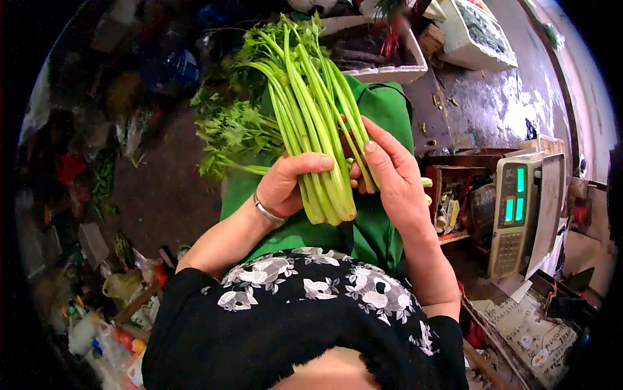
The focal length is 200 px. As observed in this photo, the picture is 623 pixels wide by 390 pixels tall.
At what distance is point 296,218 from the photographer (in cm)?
30.3

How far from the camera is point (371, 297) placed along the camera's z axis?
0.642ft

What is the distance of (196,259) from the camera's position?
258 mm

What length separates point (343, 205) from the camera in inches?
8.95

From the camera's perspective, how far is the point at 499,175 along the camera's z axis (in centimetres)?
31.8

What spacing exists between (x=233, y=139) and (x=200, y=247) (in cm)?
17.4

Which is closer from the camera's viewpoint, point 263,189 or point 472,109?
point 263,189

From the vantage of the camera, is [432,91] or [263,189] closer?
[263,189]

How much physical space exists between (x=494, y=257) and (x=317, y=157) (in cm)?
52.0

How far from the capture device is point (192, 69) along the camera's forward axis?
0.561 m

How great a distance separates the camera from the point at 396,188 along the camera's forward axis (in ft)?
0.656

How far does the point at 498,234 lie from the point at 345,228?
40.9cm

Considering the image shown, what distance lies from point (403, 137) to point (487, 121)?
1.138 meters

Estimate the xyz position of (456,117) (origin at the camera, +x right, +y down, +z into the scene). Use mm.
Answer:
(765, -434, 857)

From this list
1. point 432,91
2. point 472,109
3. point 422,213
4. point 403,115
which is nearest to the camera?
point 422,213

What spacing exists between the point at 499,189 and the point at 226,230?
560 millimetres

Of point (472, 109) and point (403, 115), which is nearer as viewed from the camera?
point (403, 115)

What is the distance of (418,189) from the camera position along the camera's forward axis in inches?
7.96

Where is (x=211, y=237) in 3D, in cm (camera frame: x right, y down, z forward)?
(-16.0, 6.2, 26.2)

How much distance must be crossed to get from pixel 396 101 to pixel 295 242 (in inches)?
11.88

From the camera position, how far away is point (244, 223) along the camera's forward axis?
26.1 cm

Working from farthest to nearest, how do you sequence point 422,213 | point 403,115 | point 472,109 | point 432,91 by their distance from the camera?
point 472,109
point 432,91
point 403,115
point 422,213

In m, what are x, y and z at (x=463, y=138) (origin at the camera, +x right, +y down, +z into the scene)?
(0.825, -0.326, 0.885)
